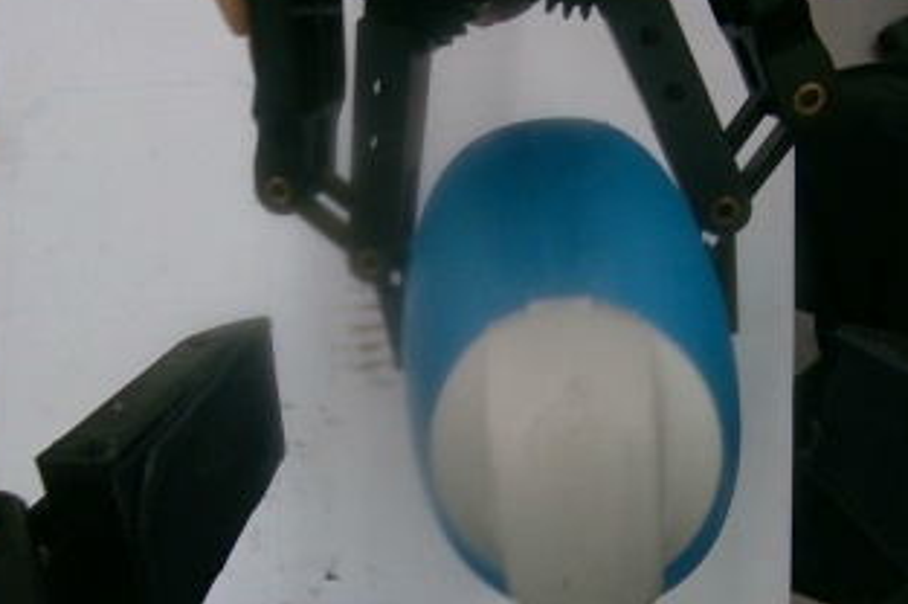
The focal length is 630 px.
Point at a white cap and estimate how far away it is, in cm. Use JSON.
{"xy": [578, 451], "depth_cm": 7.2}
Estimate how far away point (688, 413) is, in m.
0.078
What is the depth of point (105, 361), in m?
0.392
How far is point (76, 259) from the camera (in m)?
0.396
